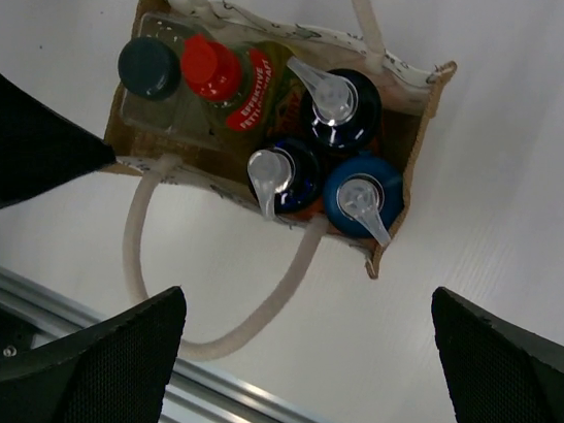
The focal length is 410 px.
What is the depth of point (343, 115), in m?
0.233
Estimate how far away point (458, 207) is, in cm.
38.8
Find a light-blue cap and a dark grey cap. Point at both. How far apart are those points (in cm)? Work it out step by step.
Light-blue cap: at (363, 198), depth ≈ 22.7 cm
Dark grey cap: at (147, 68), depth ≈ 23.6 cm
Difference in the image plane ≈ 14.8 cm
Depth difference = 23.6 - 22.7 = 0.9 cm
Straight-line distance = sqrt(difference in the image plane^2 + depth difference^2) = sqrt(14.8^2 + 0.9^2) = 14.8 cm
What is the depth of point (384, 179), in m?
0.256
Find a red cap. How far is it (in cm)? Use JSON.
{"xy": [210, 64], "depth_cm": 20.7}
